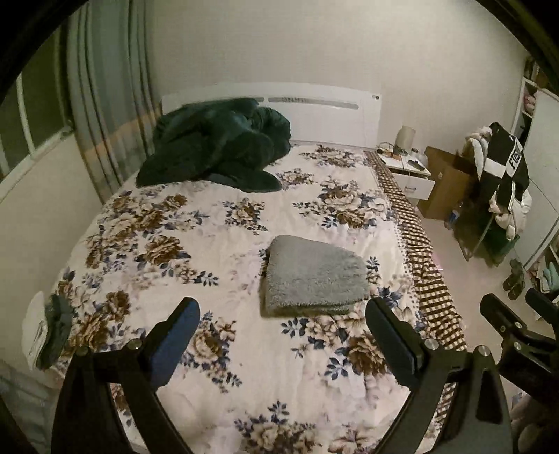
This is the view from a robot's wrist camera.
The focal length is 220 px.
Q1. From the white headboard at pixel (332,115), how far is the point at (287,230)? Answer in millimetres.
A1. Roughly 1167 mm in a straight line.

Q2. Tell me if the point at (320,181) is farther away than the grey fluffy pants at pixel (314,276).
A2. Yes.

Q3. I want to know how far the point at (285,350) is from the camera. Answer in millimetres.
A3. 584 mm.

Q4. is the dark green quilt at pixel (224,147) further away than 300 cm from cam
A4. No.

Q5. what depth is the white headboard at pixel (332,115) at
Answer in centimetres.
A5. About 150.2 cm from the camera.

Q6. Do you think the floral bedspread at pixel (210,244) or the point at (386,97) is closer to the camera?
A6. The floral bedspread at pixel (210,244) is closer to the camera.

